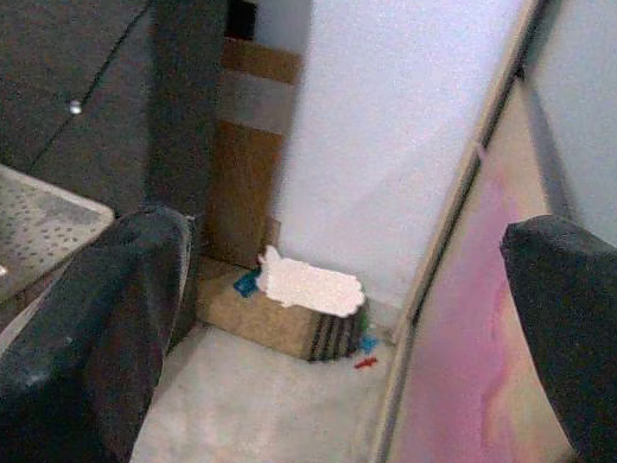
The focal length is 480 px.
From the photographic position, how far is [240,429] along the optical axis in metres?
0.97

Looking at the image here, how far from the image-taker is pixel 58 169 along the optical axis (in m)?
0.83

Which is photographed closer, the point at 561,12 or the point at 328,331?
the point at 561,12

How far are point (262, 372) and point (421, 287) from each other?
0.41 metres

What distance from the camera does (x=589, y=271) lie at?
2.92 inches

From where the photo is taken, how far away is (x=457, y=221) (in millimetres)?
992

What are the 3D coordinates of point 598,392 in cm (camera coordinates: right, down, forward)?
(4.3, 2.4, 7.3)

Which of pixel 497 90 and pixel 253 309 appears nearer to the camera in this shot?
pixel 497 90

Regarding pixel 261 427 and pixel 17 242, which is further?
pixel 261 427

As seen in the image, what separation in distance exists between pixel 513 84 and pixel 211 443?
2.804 ft

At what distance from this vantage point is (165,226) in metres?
0.09

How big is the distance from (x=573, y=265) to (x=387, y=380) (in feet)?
3.69

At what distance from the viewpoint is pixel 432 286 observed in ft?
3.51

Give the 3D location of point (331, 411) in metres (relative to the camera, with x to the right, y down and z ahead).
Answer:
(0.049, 0.379, 1.042)

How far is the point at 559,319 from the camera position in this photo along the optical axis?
0.273ft

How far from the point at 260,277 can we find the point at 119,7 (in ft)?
2.31

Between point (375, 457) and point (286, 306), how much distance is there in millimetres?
384

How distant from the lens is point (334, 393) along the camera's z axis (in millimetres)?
1080

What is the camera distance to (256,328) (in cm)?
114.0

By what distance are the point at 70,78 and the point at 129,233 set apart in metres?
0.77

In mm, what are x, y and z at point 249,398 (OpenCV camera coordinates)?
(-123, 348, 1030)

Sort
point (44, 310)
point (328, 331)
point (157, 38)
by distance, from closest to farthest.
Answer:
point (44, 310) < point (157, 38) < point (328, 331)

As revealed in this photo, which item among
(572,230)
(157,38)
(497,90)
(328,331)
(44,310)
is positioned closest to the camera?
(44,310)
